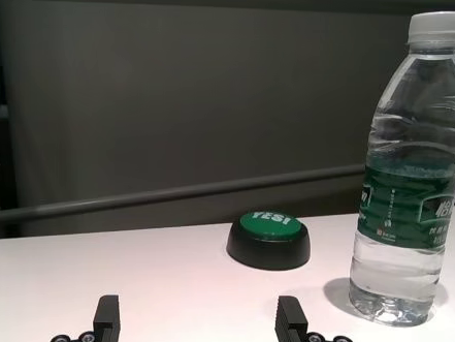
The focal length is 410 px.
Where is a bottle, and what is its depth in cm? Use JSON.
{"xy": [420, 126], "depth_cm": 26.5}
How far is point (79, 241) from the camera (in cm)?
45.2
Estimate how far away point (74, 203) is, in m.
0.69
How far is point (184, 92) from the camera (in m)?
0.88
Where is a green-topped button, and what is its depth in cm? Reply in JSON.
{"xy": [266, 240], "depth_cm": 39.2}
